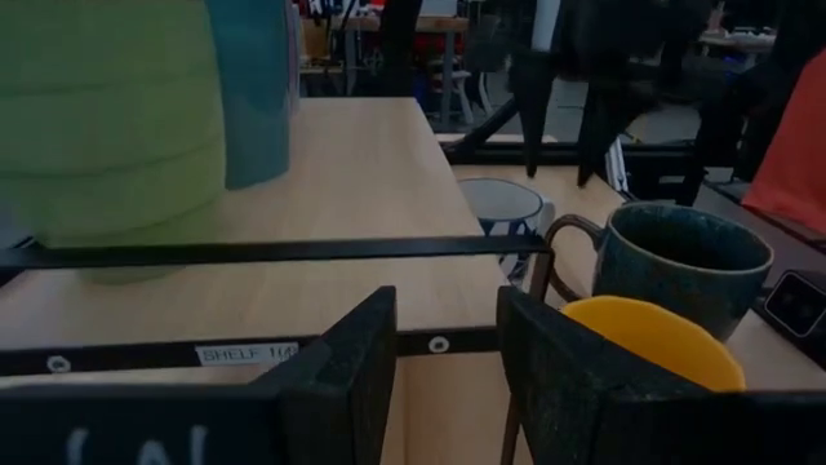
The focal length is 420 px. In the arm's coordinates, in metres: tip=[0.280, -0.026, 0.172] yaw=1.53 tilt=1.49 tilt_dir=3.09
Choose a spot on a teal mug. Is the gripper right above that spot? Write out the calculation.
Teal mug: at (692, 252)
Spot straight below the gripper: (448, 393)
Offset right in the image ≈ 0.208 m
Offset up in the image ≈ 0.198 m
Image right, in the arm's axes = (cos(yaw), sin(yaw)) = (cos(1.53), sin(1.53)) = (0.041, 0.999)
Image up, in the arm's axes = (-sin(yaw), cos(yaw)) = (-0.999, 0.041)
Move = offset right · image right + offset up · image up = 0.208 · (0.041, 0.999) + 0.198 · (-0.999, 0.041) = (-0.189, 0.216) m
New position = tip + move = (0.280, -0.026) + (-0.189, 0.216) = (0.091, 0.190) m
Length of the move = √((-0.189)² + 0.216²) = 0.287 m
Lined up (within 0.02 m)? 0.287 ≥ 0.02, so no
